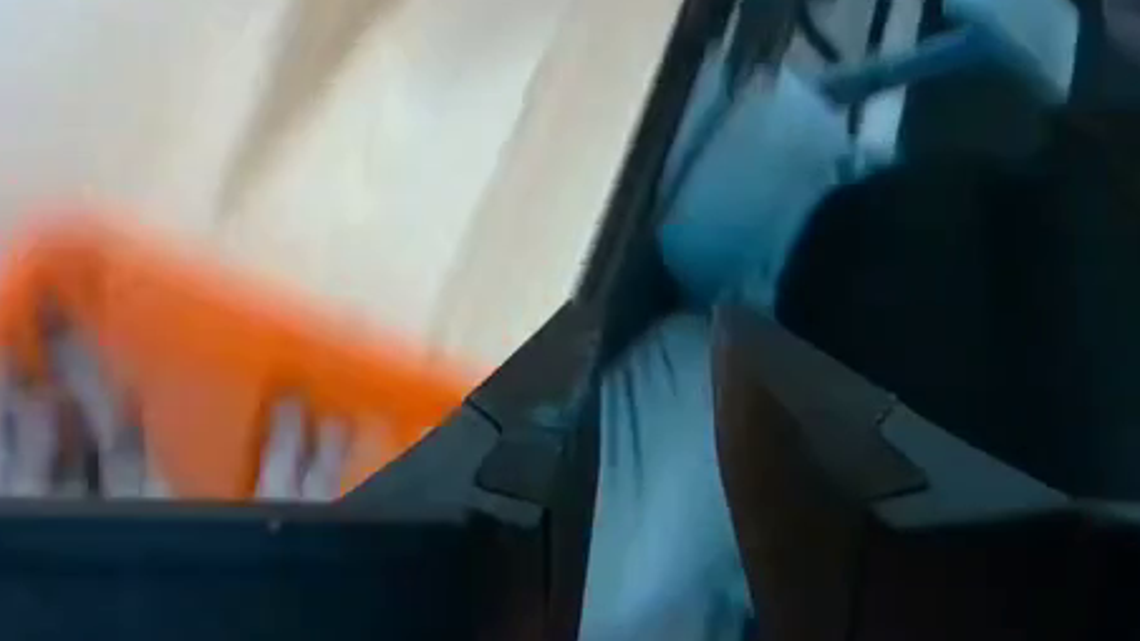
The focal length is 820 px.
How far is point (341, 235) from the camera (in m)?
0.22
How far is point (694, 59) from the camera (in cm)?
32.5
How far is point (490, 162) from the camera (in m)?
0.26
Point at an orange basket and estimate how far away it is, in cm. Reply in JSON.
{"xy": [215, 346], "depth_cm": 19.7}
